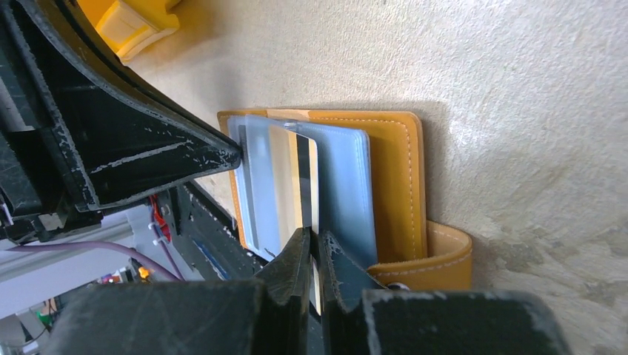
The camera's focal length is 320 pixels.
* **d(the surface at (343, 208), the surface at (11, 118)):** 13.4 centimeters
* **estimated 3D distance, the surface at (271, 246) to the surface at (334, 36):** 12.5 centimeters
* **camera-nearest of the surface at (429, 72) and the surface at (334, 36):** The surface at (429, 72)
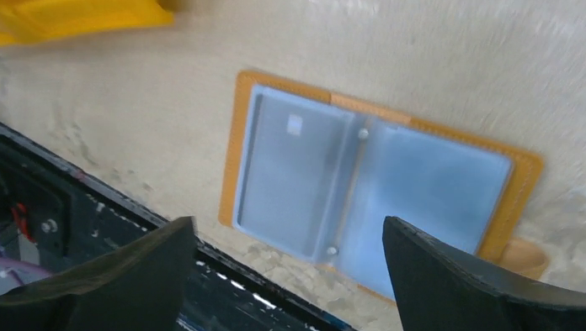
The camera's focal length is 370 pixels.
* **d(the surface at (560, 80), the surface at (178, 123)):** 21.3 centimeters
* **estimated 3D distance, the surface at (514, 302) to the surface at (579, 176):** 12.5 centimeters
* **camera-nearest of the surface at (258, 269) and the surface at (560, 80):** The surface at (560, 80)
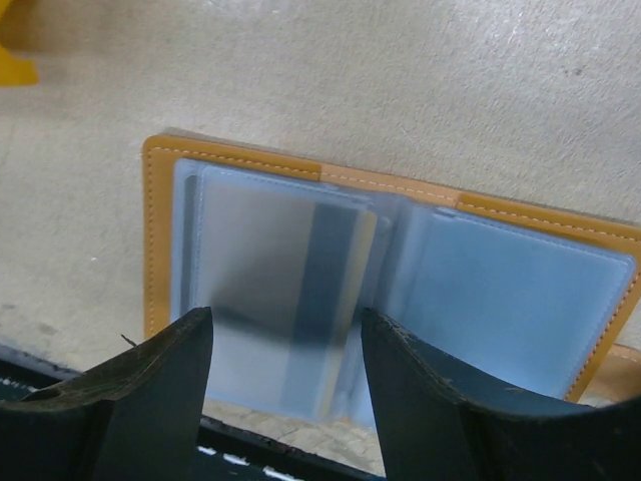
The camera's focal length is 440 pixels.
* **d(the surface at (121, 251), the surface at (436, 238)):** 11.4 centimeters
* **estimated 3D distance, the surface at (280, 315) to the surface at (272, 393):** 3.5 centimeters
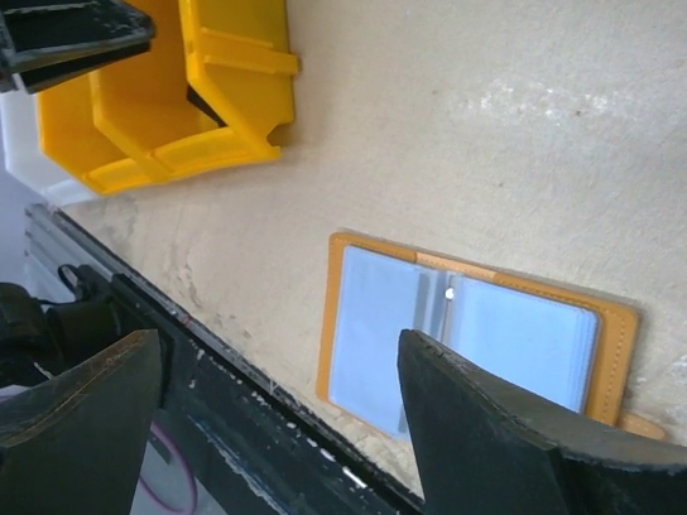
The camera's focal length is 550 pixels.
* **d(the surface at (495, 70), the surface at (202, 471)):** 37.0 centimeters
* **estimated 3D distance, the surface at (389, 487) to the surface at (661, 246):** 19.5 centimeters
